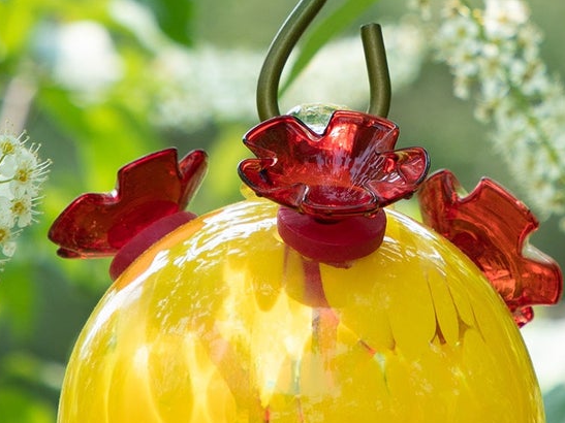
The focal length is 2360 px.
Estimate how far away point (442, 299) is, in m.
0.581
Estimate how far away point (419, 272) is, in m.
0.581
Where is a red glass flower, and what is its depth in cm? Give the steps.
Location: (331, 181)
Edge pixels: (239, 167), (413, 192)
Size in the image = √((413 − 239)² + (192 − 167)²) = 176 px
Actual size ≈ 4.2 cm
Distance = focal length × actual size ÷ size in the image = 2360 × 4.2 ÷ 176 = 56.3 cm
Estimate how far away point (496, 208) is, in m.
0.624
